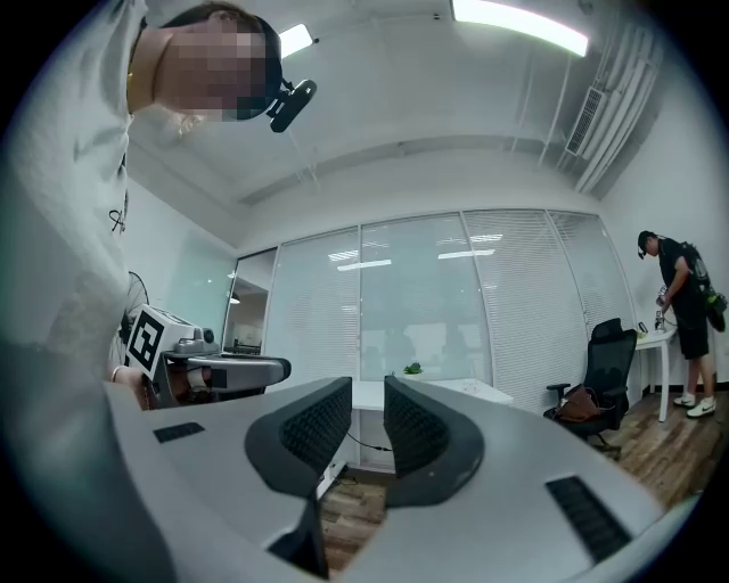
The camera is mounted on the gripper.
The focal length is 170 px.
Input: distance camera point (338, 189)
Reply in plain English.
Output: Roughly 2.08 meters.
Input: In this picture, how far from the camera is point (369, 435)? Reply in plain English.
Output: 1.17 meters.
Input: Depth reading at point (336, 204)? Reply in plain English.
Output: Its depth is about 1.99 meters.
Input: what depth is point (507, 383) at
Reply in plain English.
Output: 1.03 meters from the camera.
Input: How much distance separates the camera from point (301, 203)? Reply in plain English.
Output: I'd estimate 2.20 meters.
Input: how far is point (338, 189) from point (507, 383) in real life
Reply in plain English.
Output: Estimated: 2.74 meters.
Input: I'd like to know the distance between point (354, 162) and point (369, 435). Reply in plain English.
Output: Around 3.21 meters, point to point.
